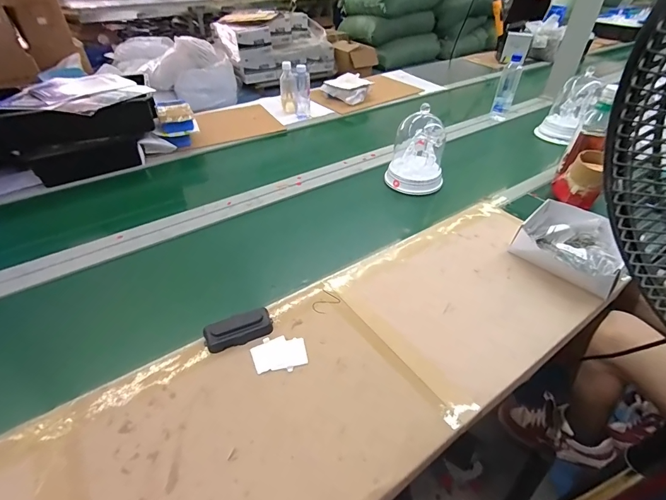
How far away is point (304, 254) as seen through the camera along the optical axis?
855 millimetres

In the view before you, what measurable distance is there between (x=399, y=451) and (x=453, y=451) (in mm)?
712

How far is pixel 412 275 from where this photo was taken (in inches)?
27.40

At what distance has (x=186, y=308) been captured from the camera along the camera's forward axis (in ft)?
2.363

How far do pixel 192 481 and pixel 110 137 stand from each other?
0.947 meters

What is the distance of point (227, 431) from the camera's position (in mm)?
468

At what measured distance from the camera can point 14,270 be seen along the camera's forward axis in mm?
697

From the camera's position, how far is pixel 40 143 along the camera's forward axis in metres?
0.973

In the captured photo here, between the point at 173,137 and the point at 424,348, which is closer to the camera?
the point at 424,348

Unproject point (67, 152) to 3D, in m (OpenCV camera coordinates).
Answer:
(-0.717, -0.264, 0.963)

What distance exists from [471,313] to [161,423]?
51.1cm

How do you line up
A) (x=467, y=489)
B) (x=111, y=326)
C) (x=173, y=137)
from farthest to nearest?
(x=173, y=137) > (x=467, y=489) > (x=111, y=326)

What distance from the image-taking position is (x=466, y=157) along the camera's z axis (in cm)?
117.7

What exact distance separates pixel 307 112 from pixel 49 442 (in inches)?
47.95

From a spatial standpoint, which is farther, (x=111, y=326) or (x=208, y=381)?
(x=111, y=326)

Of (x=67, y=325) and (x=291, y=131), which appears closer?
(x=67, y=325)

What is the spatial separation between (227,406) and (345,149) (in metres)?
1.185

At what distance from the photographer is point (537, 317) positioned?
615 mm

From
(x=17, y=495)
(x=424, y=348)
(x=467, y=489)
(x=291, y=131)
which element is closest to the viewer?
(x=17, y=495)

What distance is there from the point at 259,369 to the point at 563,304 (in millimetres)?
538

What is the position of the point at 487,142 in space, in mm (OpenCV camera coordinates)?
(550, -386, 1275)

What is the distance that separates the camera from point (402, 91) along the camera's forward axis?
190.9cm

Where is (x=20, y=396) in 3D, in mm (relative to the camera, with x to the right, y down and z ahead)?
(-486, 227, 555)
